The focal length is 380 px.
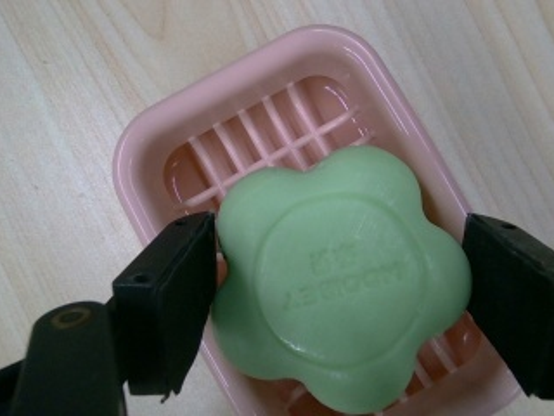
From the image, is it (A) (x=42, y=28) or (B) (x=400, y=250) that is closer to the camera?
(B) (x=400, y=250)

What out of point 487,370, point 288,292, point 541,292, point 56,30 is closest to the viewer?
point 541,292

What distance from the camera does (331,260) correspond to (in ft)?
0.277

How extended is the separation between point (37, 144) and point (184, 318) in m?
0.109

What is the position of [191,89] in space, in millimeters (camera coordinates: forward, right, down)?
(108, -24, -34)

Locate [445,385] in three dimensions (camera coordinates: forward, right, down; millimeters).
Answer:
(109, 51, 53)

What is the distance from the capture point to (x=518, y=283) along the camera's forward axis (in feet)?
0.231

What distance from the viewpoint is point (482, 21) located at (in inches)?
5.40

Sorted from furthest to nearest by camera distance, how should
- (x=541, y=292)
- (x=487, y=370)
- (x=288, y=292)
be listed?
(x=487, y=370)
(x=288, y=292)
(x=541, y=292)

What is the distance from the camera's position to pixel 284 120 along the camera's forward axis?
12.1 centimetres

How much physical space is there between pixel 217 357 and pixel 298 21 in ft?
0.392

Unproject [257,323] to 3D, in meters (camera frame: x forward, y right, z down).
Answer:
(0.087, -0.004, 0.026)

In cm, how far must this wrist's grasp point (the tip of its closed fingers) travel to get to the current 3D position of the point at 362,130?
3.2

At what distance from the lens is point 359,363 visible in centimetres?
8.4

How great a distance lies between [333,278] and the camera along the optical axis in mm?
84

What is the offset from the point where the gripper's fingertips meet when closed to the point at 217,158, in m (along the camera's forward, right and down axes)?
(0.013, -0.035, -0.023)

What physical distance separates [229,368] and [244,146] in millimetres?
67

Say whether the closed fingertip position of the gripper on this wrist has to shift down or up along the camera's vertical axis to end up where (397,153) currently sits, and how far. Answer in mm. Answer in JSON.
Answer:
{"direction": "up", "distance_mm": 22}

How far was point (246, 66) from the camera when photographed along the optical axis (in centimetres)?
10.7

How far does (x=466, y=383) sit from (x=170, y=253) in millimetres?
93

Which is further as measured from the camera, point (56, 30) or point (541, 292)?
point (56, 30)

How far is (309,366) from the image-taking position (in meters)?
0.085

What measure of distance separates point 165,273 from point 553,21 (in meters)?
0.164

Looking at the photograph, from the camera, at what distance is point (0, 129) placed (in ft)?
0.476

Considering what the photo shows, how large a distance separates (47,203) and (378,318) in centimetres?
12.5

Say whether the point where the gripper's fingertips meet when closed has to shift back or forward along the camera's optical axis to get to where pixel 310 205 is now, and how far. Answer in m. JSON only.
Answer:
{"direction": "back", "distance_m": 0.026}

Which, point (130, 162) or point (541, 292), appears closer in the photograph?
point (541, 292)
